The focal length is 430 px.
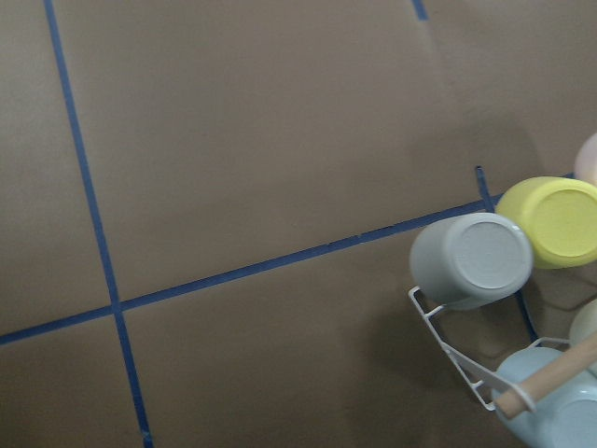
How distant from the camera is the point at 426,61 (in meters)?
0.46

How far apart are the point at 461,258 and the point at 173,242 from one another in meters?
0.30

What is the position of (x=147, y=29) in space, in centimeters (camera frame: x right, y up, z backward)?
(-17.3, 22.5, -49.5)

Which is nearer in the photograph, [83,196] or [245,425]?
[245,425]

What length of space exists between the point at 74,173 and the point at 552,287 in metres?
0.52

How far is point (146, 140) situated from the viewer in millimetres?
481

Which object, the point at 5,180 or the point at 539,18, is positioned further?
the point at 5,180

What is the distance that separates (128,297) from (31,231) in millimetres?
136

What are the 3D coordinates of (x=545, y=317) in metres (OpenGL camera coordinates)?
(0.241, -0.089, -0.424)

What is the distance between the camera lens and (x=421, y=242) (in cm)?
34.0

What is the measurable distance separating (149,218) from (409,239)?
0.28 metres

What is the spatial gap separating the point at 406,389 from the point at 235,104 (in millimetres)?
347

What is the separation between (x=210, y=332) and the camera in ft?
1.49

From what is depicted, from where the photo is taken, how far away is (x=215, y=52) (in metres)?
0.48

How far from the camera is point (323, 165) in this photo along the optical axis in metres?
0.46

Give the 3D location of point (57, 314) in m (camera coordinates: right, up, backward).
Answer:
(-0.262, -0.095, -0.470)

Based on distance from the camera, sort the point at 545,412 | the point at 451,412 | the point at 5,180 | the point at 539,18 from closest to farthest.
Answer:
1. the point at 545,412
2. the point at 451,412
3. the point at 539,18
4. the point at 5,180

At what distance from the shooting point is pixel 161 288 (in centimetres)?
46.3

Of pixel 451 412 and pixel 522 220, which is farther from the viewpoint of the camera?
pixel 451 412

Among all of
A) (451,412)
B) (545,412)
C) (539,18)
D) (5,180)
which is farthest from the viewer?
(5,180)

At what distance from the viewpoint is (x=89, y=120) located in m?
0.49

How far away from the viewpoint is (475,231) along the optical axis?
11.26 inches

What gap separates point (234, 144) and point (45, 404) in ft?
1.13
